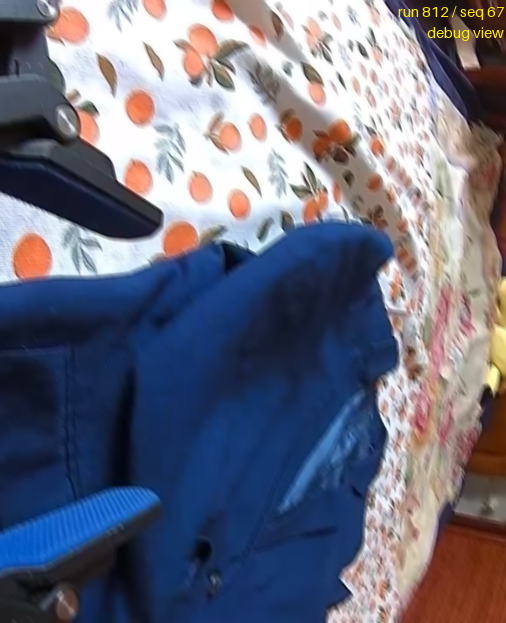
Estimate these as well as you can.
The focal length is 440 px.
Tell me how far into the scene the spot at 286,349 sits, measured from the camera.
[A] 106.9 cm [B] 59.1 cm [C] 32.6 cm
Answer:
[C]
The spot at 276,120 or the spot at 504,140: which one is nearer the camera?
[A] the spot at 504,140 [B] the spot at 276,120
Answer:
[B]
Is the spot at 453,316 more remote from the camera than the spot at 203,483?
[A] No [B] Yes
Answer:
[B]
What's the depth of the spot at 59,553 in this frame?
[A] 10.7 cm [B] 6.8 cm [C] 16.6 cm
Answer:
[B]
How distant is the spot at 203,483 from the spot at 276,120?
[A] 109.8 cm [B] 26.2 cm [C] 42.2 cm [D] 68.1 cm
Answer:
[B]
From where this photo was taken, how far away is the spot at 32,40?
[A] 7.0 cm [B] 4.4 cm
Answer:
[A]
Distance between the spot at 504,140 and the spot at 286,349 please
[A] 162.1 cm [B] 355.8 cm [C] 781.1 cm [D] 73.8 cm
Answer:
[A]
